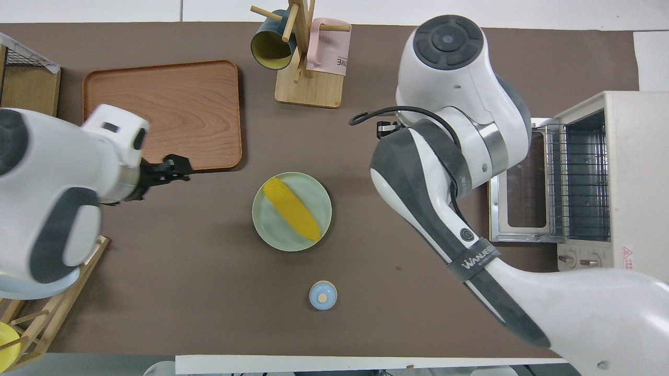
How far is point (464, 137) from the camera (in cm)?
37.6
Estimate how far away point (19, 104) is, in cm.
85.0
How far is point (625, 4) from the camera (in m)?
0.894
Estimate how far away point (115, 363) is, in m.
1.568
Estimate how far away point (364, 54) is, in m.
0.883
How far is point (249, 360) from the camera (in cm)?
81.6
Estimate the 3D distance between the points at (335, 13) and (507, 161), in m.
0.672
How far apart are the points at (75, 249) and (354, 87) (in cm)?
67.2
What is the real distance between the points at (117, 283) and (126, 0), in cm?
69.1
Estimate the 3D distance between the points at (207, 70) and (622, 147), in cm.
89.2
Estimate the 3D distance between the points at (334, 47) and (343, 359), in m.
0.672
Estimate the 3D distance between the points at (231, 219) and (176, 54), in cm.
42.9
